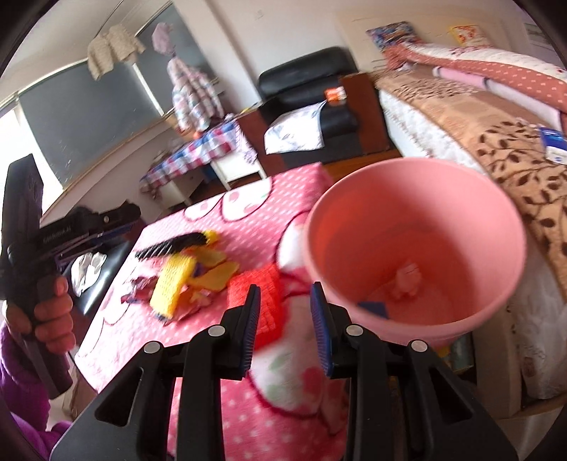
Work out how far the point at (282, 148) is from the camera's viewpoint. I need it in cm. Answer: 135.2cm
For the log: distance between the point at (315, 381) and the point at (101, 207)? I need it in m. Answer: 2.116m
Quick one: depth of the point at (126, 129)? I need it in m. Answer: 1.661m
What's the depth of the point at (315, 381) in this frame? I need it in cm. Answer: 14.9cm
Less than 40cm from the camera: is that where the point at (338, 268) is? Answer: yes
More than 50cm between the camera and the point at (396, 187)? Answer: no
